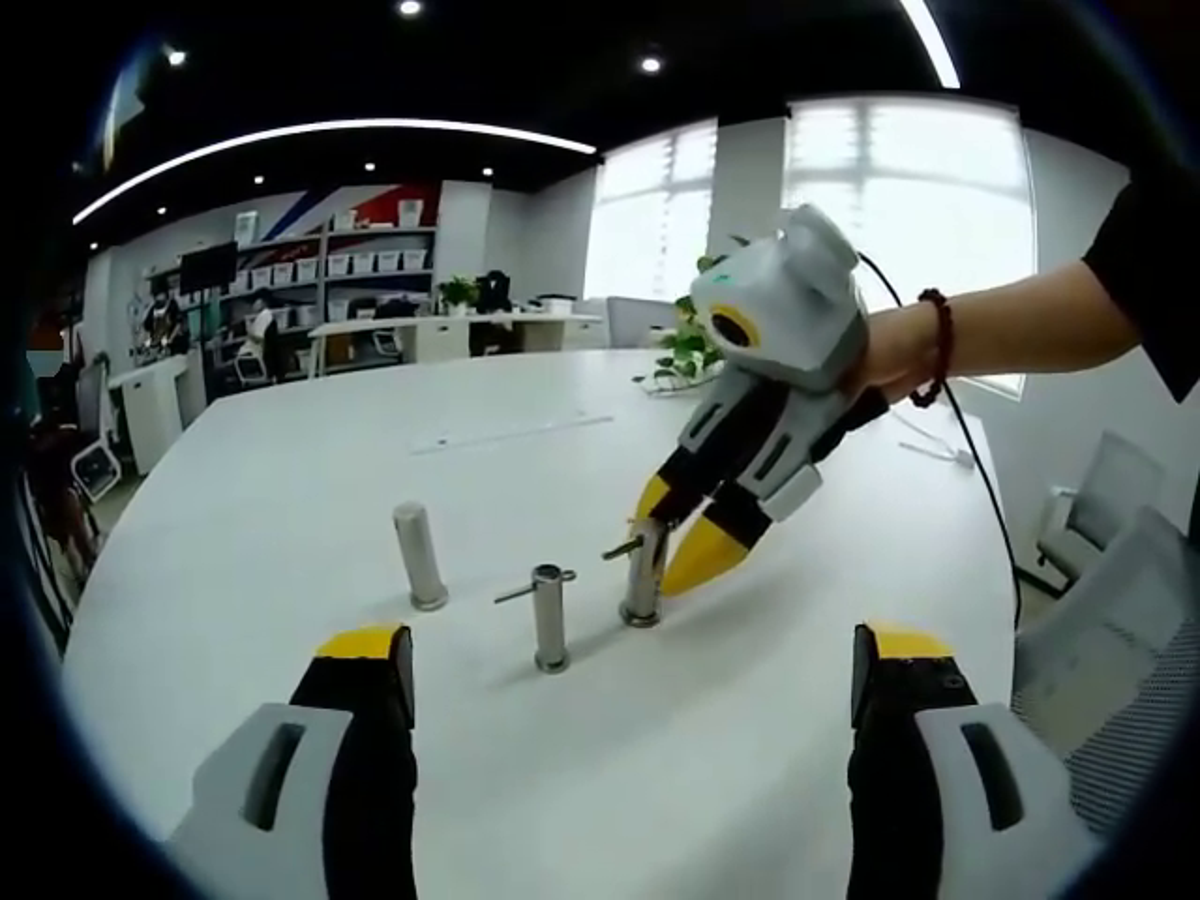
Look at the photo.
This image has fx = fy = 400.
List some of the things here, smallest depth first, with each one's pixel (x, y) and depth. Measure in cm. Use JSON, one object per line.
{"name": "green potted plant", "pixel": [692, 359], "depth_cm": 77.9}
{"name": "white office desk", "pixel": [435, 338], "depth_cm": 260.9}
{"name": "green potted plant", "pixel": [458, 295], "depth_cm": 309.4}
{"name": "white storage bin", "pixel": [338, 265], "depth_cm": 359.5}
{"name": "white storage bin", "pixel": [362, 263], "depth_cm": 381.5}
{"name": "white storage bin", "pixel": [409, 210], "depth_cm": 401.4}
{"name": "white storage bin", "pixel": [413, 259], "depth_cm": 425.0}

